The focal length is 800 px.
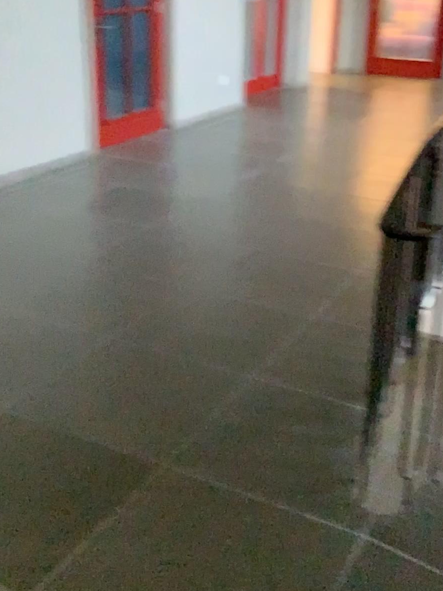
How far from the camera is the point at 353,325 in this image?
366 cm

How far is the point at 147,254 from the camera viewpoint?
175 inches

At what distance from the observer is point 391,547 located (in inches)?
92.6

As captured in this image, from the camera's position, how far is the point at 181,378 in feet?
10.6

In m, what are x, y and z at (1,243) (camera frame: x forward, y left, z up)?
(4.50, 1.23, 0.29)

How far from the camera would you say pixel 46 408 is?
3.00m

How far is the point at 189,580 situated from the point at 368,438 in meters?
0.87

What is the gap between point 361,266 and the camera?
14.3 ft

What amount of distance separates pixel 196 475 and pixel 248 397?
1.74 ft

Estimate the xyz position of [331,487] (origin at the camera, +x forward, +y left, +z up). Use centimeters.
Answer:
(260, -35, -61)

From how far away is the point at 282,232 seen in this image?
15.8 feet

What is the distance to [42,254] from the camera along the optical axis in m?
4.37

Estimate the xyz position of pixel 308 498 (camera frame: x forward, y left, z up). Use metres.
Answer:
(2.55, -0.27, -0.63)

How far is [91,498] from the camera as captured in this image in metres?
2.52
